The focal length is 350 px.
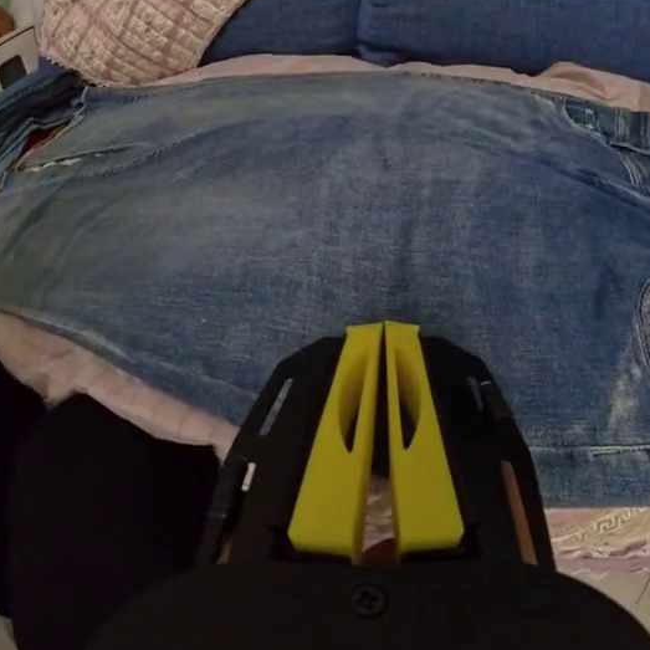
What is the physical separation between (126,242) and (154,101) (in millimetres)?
597

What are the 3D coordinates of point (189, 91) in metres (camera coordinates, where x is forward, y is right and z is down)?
(0.679, -0.331, -0.521)

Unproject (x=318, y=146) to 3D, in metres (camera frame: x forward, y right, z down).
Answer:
(0.340, -0.012, -0.185)

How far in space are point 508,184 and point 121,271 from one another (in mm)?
370

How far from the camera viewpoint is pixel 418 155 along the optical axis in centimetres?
30.7

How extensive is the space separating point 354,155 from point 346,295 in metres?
0.17

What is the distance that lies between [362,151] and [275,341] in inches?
8.43

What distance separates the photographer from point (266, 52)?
28.13 inches

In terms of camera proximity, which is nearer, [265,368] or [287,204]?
[265,368]

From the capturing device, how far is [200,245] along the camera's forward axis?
0.989 feet

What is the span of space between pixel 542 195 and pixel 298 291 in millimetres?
233

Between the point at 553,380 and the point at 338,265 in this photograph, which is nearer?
the point at 553,380

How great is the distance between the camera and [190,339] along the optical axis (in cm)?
24.3

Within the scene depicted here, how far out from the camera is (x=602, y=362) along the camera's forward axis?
0.595 feet

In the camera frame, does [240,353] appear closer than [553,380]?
No

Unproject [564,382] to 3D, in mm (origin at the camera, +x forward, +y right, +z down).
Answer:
(181, 147, 36)

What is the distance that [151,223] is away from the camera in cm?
34.7

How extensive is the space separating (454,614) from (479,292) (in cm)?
21.8

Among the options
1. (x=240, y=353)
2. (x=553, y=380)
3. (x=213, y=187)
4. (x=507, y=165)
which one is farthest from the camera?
(x=213, y=187)

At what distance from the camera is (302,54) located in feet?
2.32

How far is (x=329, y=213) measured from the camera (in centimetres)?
28.5

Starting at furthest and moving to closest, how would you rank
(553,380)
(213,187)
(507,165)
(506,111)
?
1. (506,111)
2. (213,187)
3. (507,165)
4. (553,380)

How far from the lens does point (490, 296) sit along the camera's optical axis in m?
0.22
